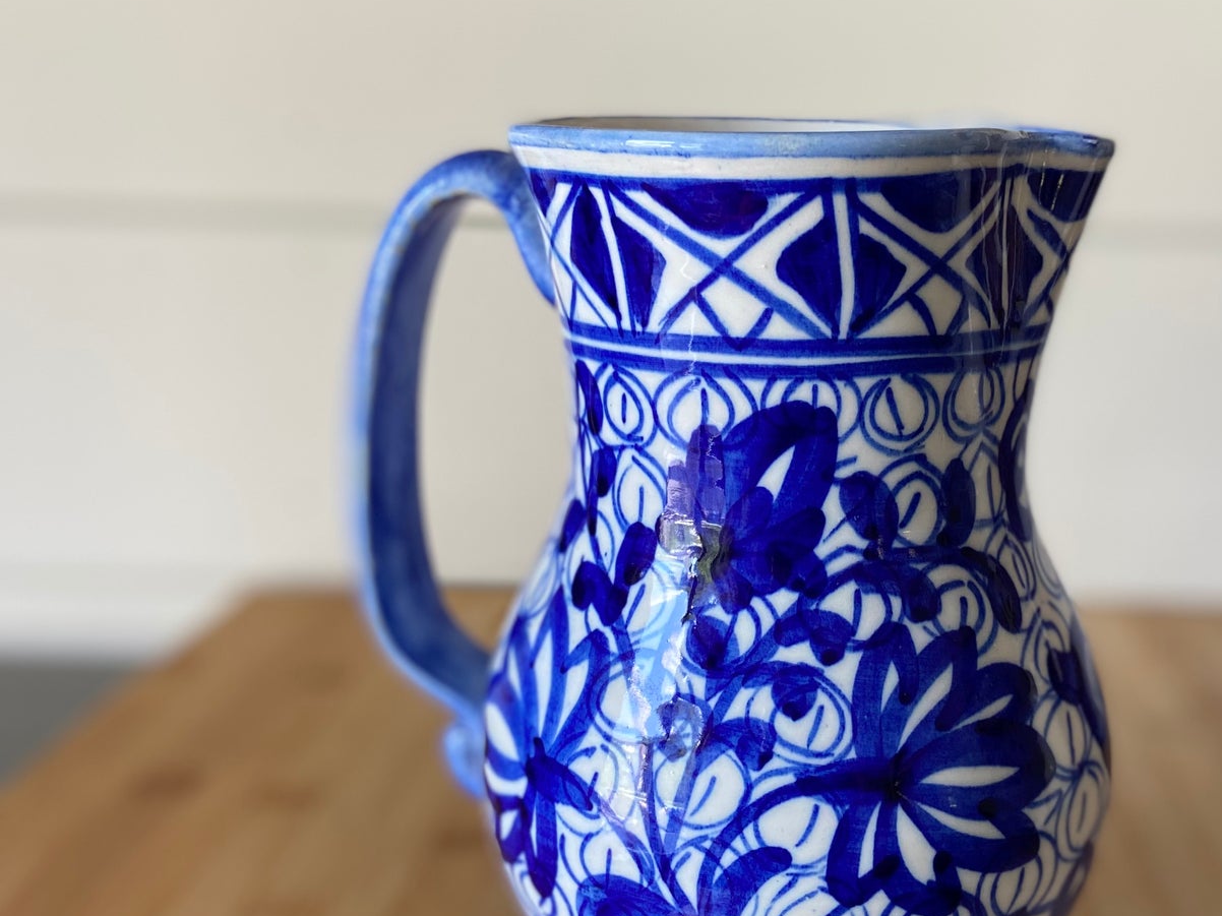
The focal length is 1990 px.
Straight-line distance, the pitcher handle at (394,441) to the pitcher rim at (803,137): 12.7 centimeters.
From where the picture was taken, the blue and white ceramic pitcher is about 33.2 centimeters away.
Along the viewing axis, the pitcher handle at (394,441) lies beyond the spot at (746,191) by 8.2 centimeters.
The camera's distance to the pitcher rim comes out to 30.9 centimeters.
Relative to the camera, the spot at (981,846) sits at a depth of 33.4 centimeters.
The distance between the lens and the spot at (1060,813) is 34.7 centimeters.
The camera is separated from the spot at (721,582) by 33.4 centimeters.
